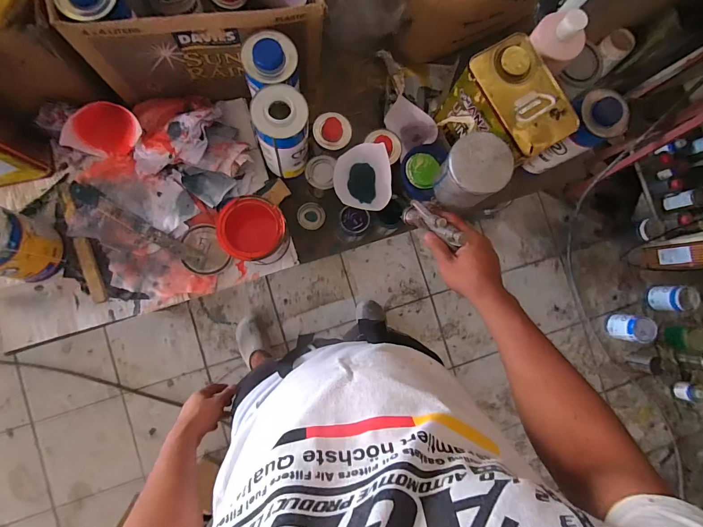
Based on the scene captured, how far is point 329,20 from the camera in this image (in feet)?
2.304

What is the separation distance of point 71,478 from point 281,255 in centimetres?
118.2

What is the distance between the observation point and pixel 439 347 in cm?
142.4

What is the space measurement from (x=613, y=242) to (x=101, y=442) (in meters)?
2.121

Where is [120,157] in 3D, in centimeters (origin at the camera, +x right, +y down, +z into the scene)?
(-43.2, -19.8, 65.8)

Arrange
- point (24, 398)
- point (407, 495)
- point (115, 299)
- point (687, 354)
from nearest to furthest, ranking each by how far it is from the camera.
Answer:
point (407, 495) < point (115, 299) < point (24, 398) < point (687, 354)

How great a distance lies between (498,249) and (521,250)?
107 mm

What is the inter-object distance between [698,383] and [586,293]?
0.640 metres

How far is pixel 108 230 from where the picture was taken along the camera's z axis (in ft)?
2.038

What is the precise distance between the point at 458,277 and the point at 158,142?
563 mm

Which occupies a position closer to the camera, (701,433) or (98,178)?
(98,178)

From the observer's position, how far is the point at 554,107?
51.2 cm

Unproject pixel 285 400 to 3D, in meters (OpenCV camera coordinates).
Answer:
(-0.068, 0.142, 0.367)

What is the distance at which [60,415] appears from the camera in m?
1.183

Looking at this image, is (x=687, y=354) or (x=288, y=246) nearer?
(x=288, y=246)

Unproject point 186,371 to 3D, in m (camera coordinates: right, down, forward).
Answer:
(-0.589, 0.385, 1.259)

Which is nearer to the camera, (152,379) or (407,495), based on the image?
(407,495)

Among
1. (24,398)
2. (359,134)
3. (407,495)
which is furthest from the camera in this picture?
(24,398)

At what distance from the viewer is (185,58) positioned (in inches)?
22.33

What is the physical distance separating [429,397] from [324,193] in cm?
47.3

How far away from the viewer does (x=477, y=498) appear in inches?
8.78

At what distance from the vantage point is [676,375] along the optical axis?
1.479m

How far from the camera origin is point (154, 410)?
123.6cm
